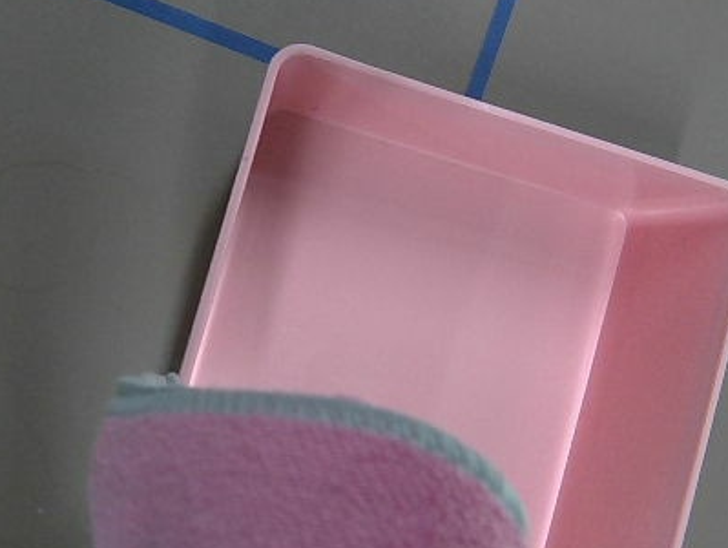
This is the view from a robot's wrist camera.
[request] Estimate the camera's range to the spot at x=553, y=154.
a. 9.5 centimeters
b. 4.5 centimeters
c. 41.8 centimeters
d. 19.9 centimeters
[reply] c
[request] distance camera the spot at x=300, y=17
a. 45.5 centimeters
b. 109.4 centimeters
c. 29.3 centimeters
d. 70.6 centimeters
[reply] a
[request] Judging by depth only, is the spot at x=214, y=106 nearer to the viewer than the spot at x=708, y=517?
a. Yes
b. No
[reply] a
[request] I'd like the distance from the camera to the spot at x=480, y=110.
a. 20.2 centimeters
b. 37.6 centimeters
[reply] b
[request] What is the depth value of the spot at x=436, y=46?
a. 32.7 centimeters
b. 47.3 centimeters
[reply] b
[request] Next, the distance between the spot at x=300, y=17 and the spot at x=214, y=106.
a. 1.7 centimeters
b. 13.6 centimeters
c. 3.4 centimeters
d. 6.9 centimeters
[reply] d
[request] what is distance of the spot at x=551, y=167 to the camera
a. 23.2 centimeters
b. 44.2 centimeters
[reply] b
